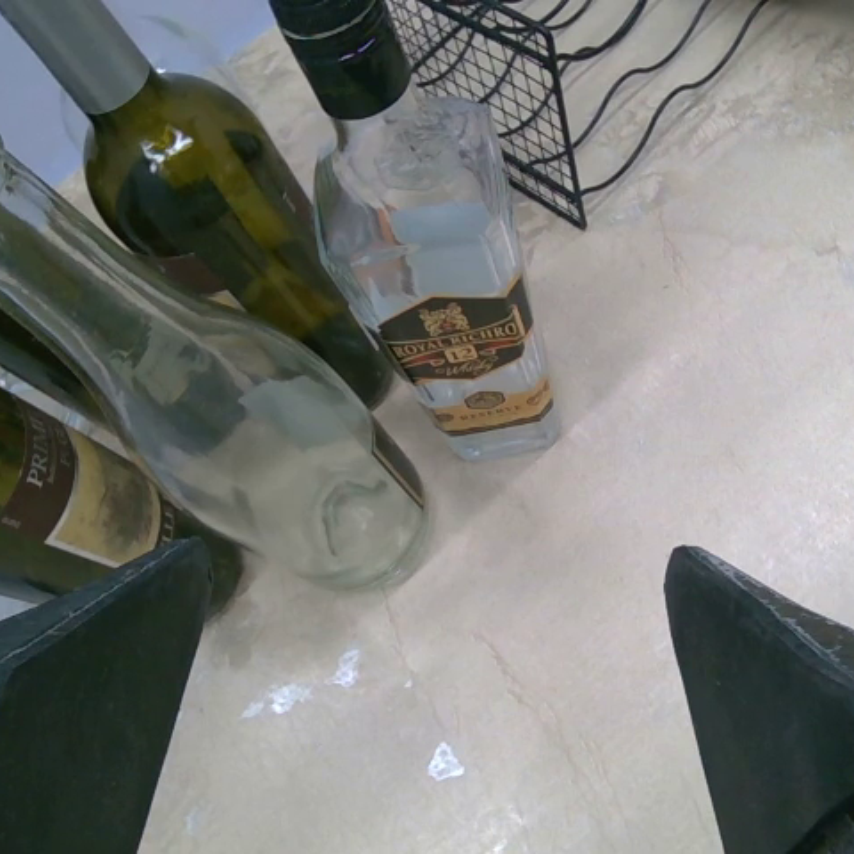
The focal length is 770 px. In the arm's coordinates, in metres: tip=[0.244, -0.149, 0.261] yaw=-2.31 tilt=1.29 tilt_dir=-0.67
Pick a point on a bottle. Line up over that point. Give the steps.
Bottle: at (251, 435)
Where the gripper would land: (578, 699)
Offset right in the picture ≈ -0.094 m
Offset up in the picture ≈ 0.074 m
Picture right, in the arm's axes = (cos(yaw), sin(yaw)) = (cos(-2.31), sin(-2.31)) = (-0.674, -0.739)
Picture up, in the arm's axes = (-sin(yaw), cos(yaw)) = (0.739, -0.674)
Move = offset right * picture right + offset up * picture up = -0.094 * (-0.674, -0.739) + 0.074 * (0.739, -0.674) = (0.118, 0.020) m
New position = tip + move = (0.244, -0.149) + (0.118, 0.020) = (0.362, -0.129) m
Length of the move = sqrt(0.118^2 + 0.020^2) = 0.120 m
Lined up before moving (within 0.02 m)? 0.120 >= 0.02, so no
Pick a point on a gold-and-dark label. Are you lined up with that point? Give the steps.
Gold-and-dark label: at (456, 337)
Where the gripper would land: (578, 699)
Offset right in the picture ≈ -0.026 m
Offset up in the picture ≈ 0.122 m
Picture right, in the arm's axes = (cos(yaw), sin(yaw)) = (cos(-2.31), sin(-2.31)) = (-0.674, -0.739)
Picture up, in the arm's axes = (-sin(yaw), cos(yaw)) = (0.739, -0.674)
Move = offset right * picture right + offset up * picture up = -0.026 * (-0.674, -0.739) + 0.122 * (0.739, -0.674) = (0.108, -0.063) m
New position = tip + move = (0.244, -0.149) + (0.108, -0.063) = (0.352, -0.212) m
Length of the move = sqrt(0.108^2 + (-0.063)^2) = 0.125 m
Lined up (within 0.02 m)? 0.125 >= 0.02, so no
